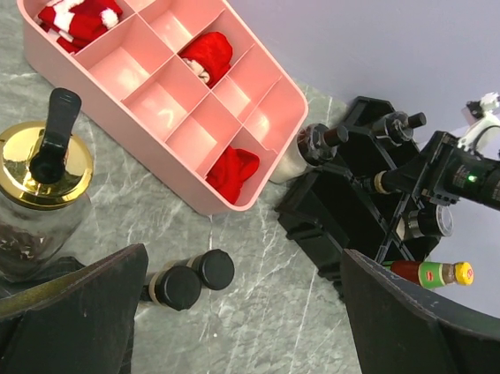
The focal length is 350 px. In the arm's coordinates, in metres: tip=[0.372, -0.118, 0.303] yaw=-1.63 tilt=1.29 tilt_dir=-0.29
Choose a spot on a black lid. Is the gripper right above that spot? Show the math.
Black lid: pixel (178, 290)
Spot straight below the gripper: (88, 297)
Gap right in the picture ≈ 0.054 m
Gap up in the picture ≈ 0.003 m
Picture right, in the arm's axes = (cos(yaw), sin(yaw)) = (cos(-1.63), sin(-1.63)) = (-0.059, -0.998)
Picture up, in the arm's axes = (-sin(yaw), cos(yaw)) = (0.998, -0.059)
Move = gap right × picture right + gap up × picture up = 0.054 × (-0.059, -0.998) + 0.003 × (0.998, -0.059) = (0.000, -0.054) m
New position = tip + move = (0.372, -0.118) + (0.000, -0.054) = (0.372, -0.172) m
Length of the move = √(0.000² + (-0.054)²) = 0.054 m
Lined up (within 0.02 m)? 0.054 ≥ 0.02, so no
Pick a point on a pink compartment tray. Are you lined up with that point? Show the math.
Pink compartment tray: pixel (139, 92)
Spot straight below the gripper: (88, 297)
Gap right in the picture ≈ 0.010 m
Gap up in the picture ≈ 0.238 m
Picture right, in the arm's axes = (cos(yaw), sin(yaw)) = (cos(-1.63), sin(-1.63)) = (-0.059, -0.998)
Picture up, in the arm's axes = (-sin(yaw), cos(yaw)) = (0.998, -0.059)
Move = gap right × picture right + gap up × picture up = 0.010 × (-0.059, -0.998) + 0.238 × (0.998, -0.059) = (0.237, -0.024) m
New position = tip + move = (0.372, -0.118) + (0.237, -0.024) = (0.609, -0.142) m
Length of the move = √(0.237² + (-0.024)²) = 0.238 m
Lined up (within 0.02 m)? 0.238 ≥ 0.02, so no
